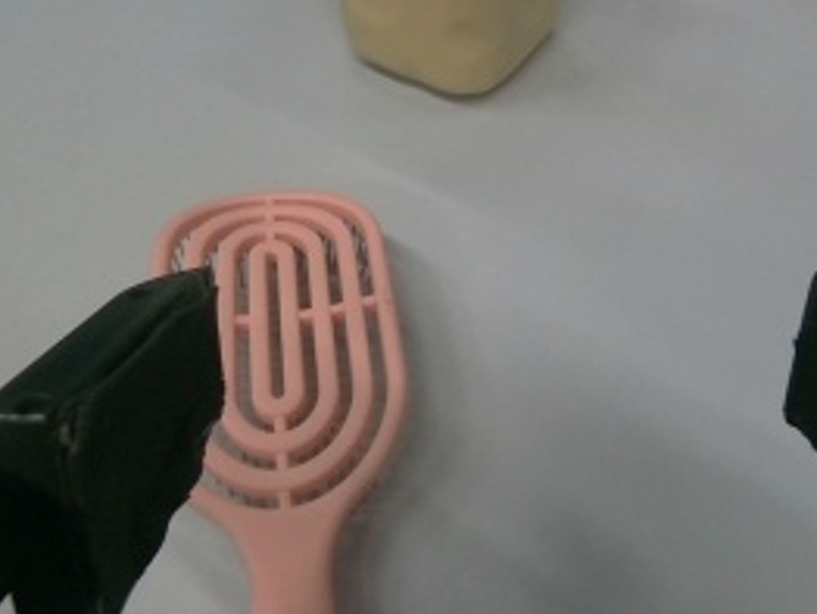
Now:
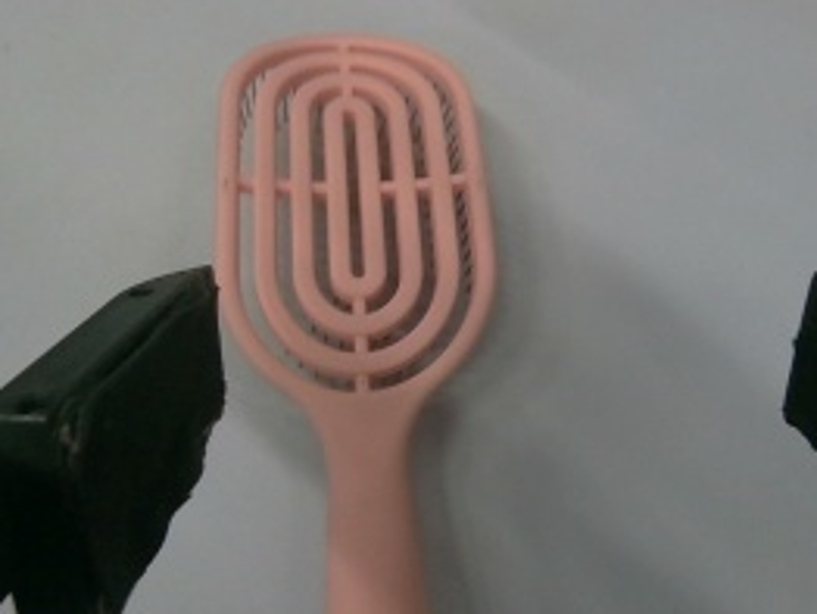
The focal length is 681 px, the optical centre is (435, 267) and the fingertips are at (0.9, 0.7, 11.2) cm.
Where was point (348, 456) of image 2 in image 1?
[272, 574]
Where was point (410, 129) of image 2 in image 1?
[325, 262]
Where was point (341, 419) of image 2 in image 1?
[264, 537]
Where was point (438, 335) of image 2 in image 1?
[356, 442]
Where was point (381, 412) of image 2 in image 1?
[304, 526]
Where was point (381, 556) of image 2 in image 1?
out of view
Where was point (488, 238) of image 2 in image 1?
[398, 349]
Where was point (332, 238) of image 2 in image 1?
[253, 364]
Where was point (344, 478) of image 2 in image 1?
[267, 597]
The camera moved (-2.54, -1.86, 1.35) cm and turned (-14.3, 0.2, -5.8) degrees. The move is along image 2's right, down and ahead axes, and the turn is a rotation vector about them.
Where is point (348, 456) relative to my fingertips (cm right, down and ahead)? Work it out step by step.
In image 1: (272, 574)
Lens distortion: small
With the camera's turn undone = (272, 574) rotated by (14.3, -0.2, 5.8) degrees = (261, 371)
Disparity in x = 261 - 348 = -87 px
Pixels from centre = 261 - 435 = -174 px
Depth = (focal length · move right - pixels from centre · move ahead) / disparity = (681 · (-2.54) - (-174) · 1.35) / (-87) = (-1729.74 - (-234.9)) / (-87) = -1494.84 / (-87) = 17.2 cm
Right of the camera = (x - centre x) · depth / focal length = (348 - 435) · 17.2 / 681 = -2.2 cm
Down from the camera = (y - centre y) · depth / focal length = (456 - 267) · 17.2 / 681 = 4.8 cm
From the fingertips = (right, down, depth) - fingertips = (-2.2, 4.8, 17.2) - (0.9, 0.7, 11.2) = (-3.1, 4.1, 6.0) cm
Between the fingers? no
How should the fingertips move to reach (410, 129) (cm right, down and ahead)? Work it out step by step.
In image 1: (325, 262)
Lens distortion: small
With the camera's turn undone = (325, 262) rotated by (14.3, -0.2, 5.8) degrees = (328, 76)
Disparity in x = 328 - 410 = -82 px
Pixels from centre = 328 - 435 = -107 px
Depth = (focal length · move right - pixels from centre · move ahead) / disparity = (681 · (-2.54) - (-107) · 1.35) / (-82) = (-1729.74 - (-144.45)) / (-82) = -1585.29 / (-82) = 19.3 cm
Right of the camera = (x - centre x) · depth / focal length = (410 - 435) · 19.3 / 681 = -0.7 cm
Down from the camera = (y - centre y) · depth / focal length = (129 - 267) · 19.3 / 681 = -3.9 cm
From the fingertips = (right, down, depth) - fingertips = (-0.7, -3.9, 19.3) - (0.9, 0.7, 11.2) = (-1.6, -4.6, 8.1) cm
Between the fingers? no
